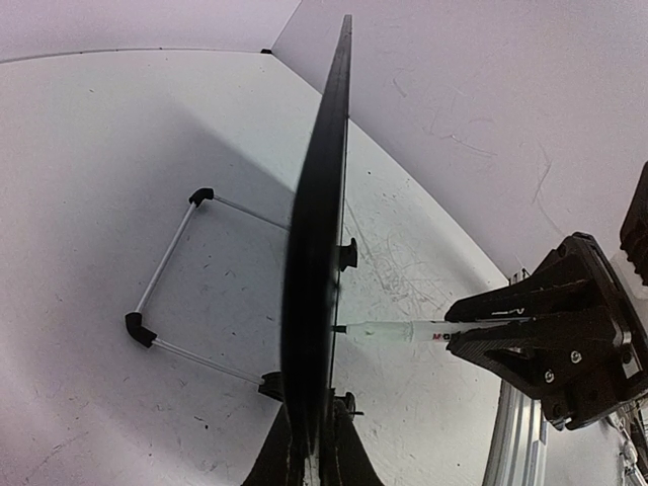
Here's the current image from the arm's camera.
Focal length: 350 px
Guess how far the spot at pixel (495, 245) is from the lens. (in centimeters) 63.6 cm
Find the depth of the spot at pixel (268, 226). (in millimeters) 340 mm
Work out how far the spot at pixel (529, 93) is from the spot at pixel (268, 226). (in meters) 0.534 m
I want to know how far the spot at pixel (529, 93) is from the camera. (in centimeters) 51.3 cm
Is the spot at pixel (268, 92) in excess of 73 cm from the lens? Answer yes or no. no
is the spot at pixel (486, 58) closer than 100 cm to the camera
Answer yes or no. yes
